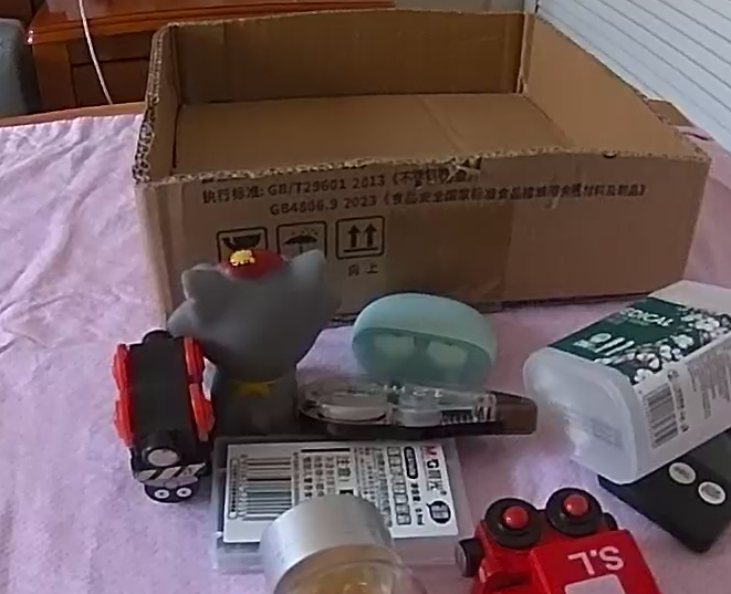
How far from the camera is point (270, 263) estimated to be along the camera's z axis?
0.277m

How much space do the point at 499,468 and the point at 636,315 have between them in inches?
3.04

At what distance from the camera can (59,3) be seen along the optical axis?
1.031 meters

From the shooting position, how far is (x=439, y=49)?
0.545m

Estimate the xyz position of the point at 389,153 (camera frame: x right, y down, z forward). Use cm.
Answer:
(1.5, -8.4, 47.7)

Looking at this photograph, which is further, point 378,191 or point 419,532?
point 378,191

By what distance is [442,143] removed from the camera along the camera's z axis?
1.608 feet

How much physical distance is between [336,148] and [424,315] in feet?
0.595

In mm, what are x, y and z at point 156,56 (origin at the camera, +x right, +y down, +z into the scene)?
(-115, -140, 447)

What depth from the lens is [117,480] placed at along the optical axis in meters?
0.281

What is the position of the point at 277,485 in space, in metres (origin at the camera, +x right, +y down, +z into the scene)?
(-0.029, 0.063, 0.270)

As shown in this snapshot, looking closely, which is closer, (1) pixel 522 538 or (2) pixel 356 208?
(1) pixel 522 538

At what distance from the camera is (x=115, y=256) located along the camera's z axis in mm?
403

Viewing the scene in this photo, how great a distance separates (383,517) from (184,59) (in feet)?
1.217

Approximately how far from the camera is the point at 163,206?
12.14 inches

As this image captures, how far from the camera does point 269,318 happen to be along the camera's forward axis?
0.903 feet

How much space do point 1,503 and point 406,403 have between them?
152 mm

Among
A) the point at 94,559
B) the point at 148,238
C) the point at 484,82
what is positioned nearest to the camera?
the point at 94,559

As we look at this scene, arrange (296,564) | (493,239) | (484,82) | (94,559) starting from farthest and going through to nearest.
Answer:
1. (484,82)
2. (493,239)
3. (94,559)
4. (296,564)

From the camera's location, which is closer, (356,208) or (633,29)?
(356,208)

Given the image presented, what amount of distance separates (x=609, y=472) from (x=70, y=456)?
19.7 centimetres

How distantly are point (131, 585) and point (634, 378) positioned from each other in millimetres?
176

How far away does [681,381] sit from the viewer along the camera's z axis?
0.851 ft
